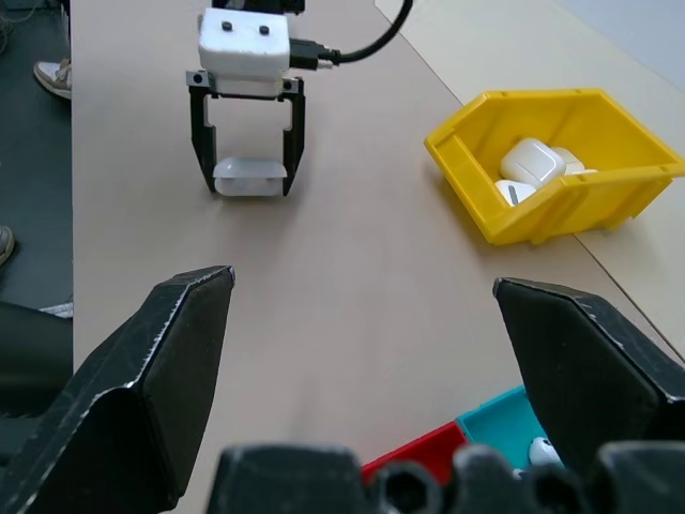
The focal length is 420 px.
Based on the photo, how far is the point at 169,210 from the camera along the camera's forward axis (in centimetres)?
30.4

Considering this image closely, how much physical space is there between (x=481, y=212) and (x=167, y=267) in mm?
228

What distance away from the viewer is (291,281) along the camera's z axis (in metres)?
0.282

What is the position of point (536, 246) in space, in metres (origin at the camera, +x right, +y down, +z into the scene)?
(0.160, -0.008, 0.337)

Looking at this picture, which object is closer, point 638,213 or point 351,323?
point 351,323

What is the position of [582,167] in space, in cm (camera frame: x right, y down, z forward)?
(22.3, -8.1, 37.9)

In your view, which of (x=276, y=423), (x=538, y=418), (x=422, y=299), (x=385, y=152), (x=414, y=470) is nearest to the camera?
(x=414, y=470)

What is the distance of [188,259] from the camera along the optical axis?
0.917 ft

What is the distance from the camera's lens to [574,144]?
0.405m

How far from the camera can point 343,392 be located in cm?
23.9

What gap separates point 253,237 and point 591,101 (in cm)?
33.4

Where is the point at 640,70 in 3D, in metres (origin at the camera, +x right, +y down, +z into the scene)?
(0.439, -0.270, 0.603)

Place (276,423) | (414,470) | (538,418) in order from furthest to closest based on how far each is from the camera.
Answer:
(276,423) → (538,418) → (414,470)

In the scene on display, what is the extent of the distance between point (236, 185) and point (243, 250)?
5.1 cm

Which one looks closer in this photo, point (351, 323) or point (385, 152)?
point (351, 323)

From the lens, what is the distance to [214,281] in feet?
0.286

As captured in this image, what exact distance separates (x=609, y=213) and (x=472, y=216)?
12.4 centimetres

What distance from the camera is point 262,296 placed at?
271mm

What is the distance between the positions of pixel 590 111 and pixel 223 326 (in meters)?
0.423

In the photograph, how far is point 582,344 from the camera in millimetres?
69

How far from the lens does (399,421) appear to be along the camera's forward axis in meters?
0.234

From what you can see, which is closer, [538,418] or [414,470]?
[414,470]

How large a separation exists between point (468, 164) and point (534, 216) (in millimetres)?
67
